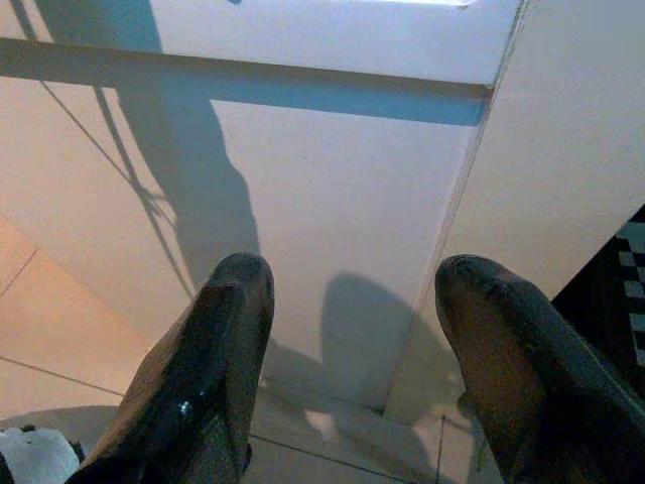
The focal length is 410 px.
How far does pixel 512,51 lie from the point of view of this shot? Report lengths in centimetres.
roughly 16.8 centimetres
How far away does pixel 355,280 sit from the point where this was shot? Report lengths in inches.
roughly 14.9 inches
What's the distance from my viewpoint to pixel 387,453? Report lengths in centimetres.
roughly 73.7 centimetres
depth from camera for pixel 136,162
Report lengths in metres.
roughly 0.331 metres
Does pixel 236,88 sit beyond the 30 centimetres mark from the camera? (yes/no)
no
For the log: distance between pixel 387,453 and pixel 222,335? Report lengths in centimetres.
roughly 78.3 centimetres
